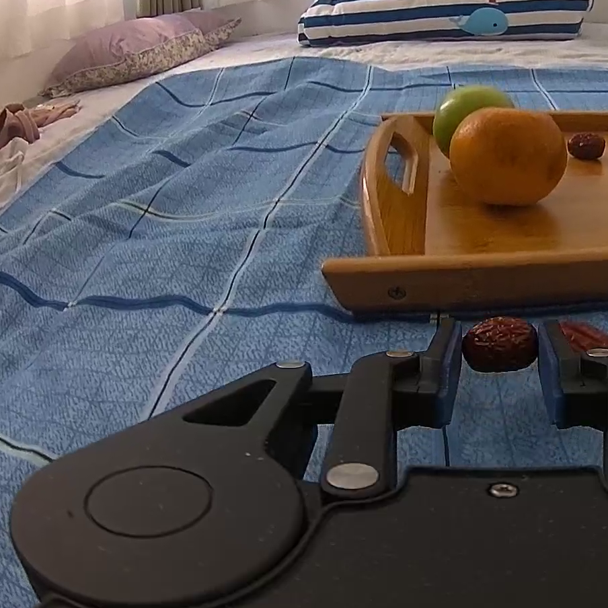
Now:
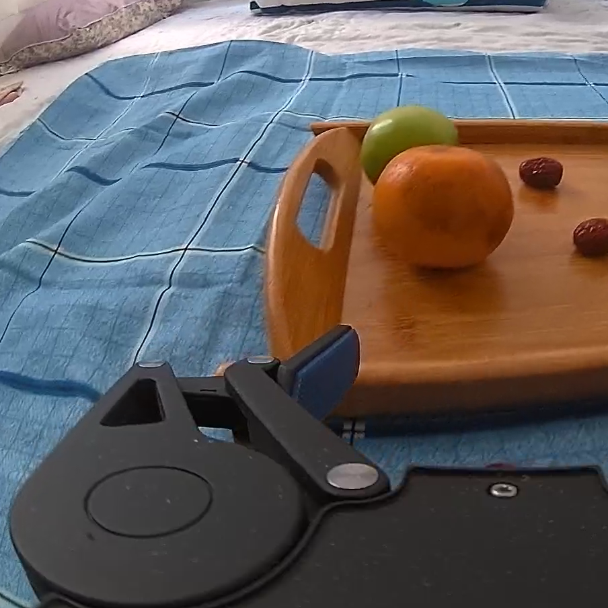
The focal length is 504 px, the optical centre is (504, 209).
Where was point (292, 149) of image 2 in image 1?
[363, 137]
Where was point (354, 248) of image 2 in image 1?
[430, 197]
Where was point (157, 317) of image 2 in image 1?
[254, 248]
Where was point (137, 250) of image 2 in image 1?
[228, 207]
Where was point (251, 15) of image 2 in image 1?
[300, 46]
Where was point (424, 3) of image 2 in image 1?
[465, 32]
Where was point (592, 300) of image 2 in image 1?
out of view
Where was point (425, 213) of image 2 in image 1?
[497, 150]
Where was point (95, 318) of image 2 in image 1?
[193, 250]
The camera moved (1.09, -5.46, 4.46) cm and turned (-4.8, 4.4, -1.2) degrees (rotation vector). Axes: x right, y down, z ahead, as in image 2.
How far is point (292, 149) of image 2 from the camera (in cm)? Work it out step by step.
In image 1: (363, 137)
Lens distortion: too large to triangulate
Depth by eye ≈ 36.3 cm
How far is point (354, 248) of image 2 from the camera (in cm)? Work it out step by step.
In image 1: (430, 197)
Lens distortion: small
Corrected for the turn = (430, 197) rotated by (4.8, -4.4, 1.2) degrees = (390, 152)
Parallax in y = 152 - 248 = -96 px
Pixels from centre = 152 - 209 = -57 px
Depth = (focal length * move down - pixels from centre * move ahead) / parallax = (504 * (-5.46) - (-57) * 4.46) / (-96) = (-2751.84 - (-254.22)) / (-96) = -2497.62 / (-96) = 26.0 cm
